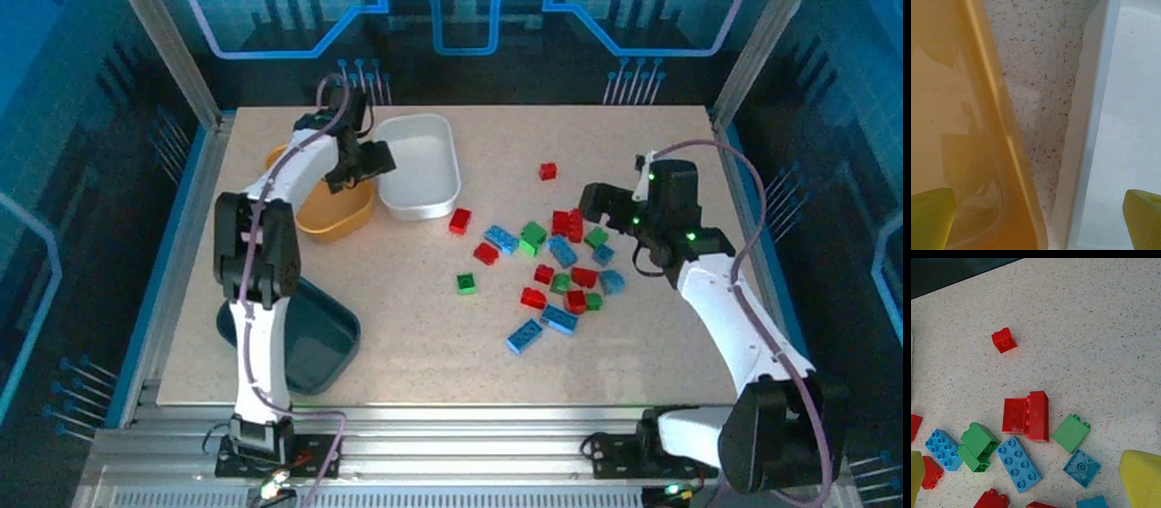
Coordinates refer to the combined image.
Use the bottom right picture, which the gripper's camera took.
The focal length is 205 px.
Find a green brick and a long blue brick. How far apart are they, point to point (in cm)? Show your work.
Green brick: at (1071, 432), depth ≈ 25.3 cm
Long blue brick: at (1019, 464), depth ≈ 25.7 cm
Offset in the image plane ≈ 7.6 cm
Depth offset = 25.7 - 25.3 = 0.4 cm
Straight-line distance = √(offset in the image plane² + depth offset²) = √(7.6² + 0.4²) = 7.6 cm
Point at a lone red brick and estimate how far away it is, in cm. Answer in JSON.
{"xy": [1005, 340], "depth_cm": 32.8}
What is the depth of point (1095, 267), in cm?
35.5
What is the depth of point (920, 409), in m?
0.37
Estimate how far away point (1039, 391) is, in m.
0.27
